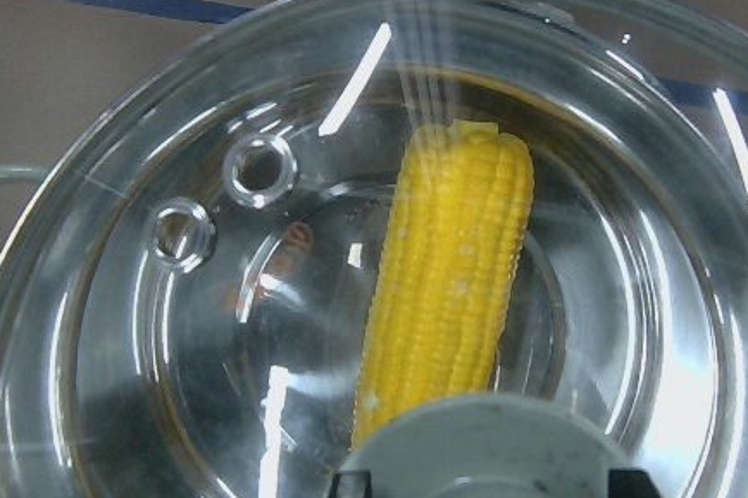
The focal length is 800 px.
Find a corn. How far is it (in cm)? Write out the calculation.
Position in the image: (462, 204)
Edge pixels: (380, 274), (507, 301)
Size in pixels = √((507 - 380)² + (301 - 274)²) = 130 px
Actual size ≈ 4.6 cm
Depth = focal length · actual size / size in pixels = 800 · 4.6 / 130 = 28.3 cm
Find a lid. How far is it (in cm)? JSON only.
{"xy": [168, 338], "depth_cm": 28.5}
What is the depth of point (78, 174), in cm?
22.0
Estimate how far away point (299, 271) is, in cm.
31.3
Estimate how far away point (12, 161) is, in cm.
36.0
